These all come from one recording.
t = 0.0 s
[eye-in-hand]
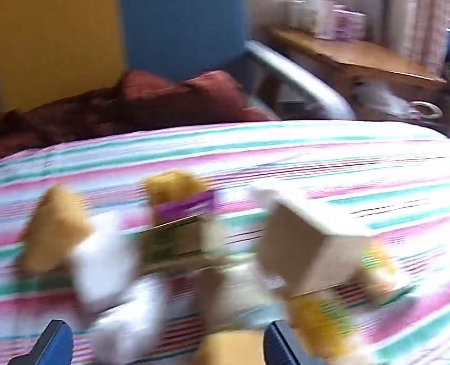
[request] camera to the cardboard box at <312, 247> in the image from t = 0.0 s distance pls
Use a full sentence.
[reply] The distance from the camera to the cardboard box at <312, 247> in the image from t = 0.0 s is 206mm.
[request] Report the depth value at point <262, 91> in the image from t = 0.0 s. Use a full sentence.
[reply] Seen from the camera, point <262, 91> in the image from t = 0.0 s lies at a depth of 1350mm.
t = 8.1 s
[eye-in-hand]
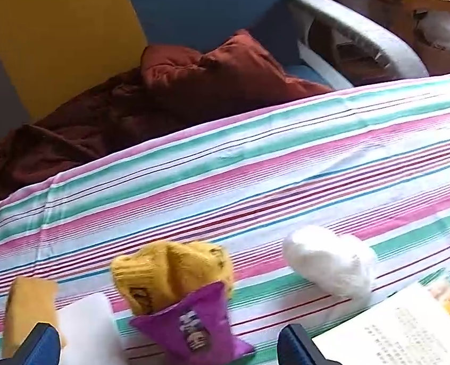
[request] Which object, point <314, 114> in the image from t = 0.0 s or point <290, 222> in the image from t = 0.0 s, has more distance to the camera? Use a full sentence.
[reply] Of the pair point <314, 114> in the image from t = 0.0 s and point <290, 222> in the image from t = 0.0 s, the one farther out is point <314, 114> in the image from t = 0.0 s.
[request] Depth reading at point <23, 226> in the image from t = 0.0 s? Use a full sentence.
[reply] Along the camera's viewing axis, point <23, 226> in the image from t = 0.0 s is 296mm out.
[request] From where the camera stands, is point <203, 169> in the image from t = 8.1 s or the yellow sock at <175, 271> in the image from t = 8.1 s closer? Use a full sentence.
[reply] Of point <203, 169> in the image from t = 8.1 s and the yellow sock at <175, 271> in the image from t = 8.1 s, nearest the camera position is the yellow sock at <175, 271> in the image from t = 8.1 s.
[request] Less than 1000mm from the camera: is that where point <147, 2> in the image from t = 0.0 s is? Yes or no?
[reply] Yes.
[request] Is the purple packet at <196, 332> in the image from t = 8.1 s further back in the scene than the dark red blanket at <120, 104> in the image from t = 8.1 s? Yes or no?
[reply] No.
